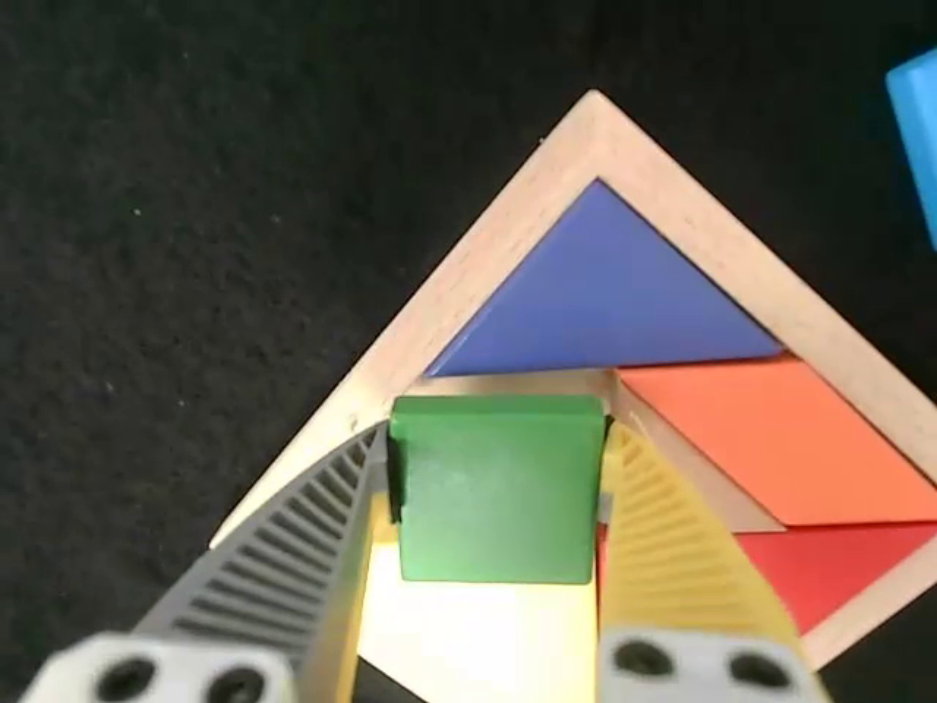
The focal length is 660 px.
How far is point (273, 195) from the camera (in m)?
0.122
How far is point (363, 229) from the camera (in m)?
0.124
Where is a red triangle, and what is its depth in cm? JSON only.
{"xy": [817, 567], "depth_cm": 14.0}
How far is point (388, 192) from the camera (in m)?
0.122
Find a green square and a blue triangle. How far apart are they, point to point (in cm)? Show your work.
Green square: pixel (499, 469), depth ~ 11.9 cm
Blue triangle: pixel (603, 293), depth ~ 12.5 cm
Offset across the image ~ 3.8 cm
Depth offset = 12.5 - 11.9 = 0.6 cm
Distance = sqrt(offset across the image**2 + depth offset**2) = sqrt(3.8**2 + 0.6**2) = 3.8 cm
